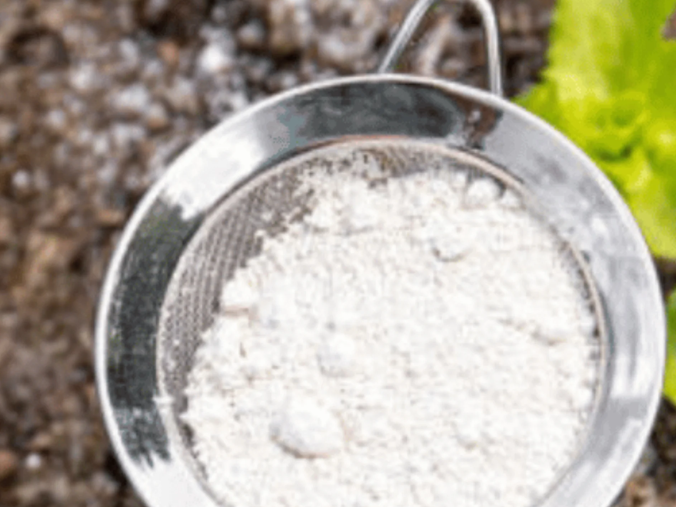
Planning a pinch grasp on the sieve mesh screen: how wide is it?
a: 2 centimeters b: 4 centimeters c: 10 centimeters d: 6 centimeters
Answer:
d: 6 centimeters
From the camera, how far is the sieve mesh screen?
a: 4 centimeters b: 8 centimeters c: 16 centimeters d: 31 centimeters
Answer:
d: 31 centimeters
From where this photo was taken, how far away is the lettuce leaf located at (642, 101)?
a: 8 centimeters b: 33 centimeters c: 68 centimeters d: 16 centimeters
Answer:
b: 33 centimeters
Give the depth of the metal sieve relative to the camera.
a: 67 centimeters b: 308 centimeters c: 144 centimeters d: 31 centimeters
Answer:
d: 31 centimeters
Give the 3D distance separating the sieve mesh screen located at (277, 217) and the lettuce leaf located at (642, 101).
a: 3 centimeters b: 6 centimeters c: 1 centimeter
Answer:
b: 6 centimeters
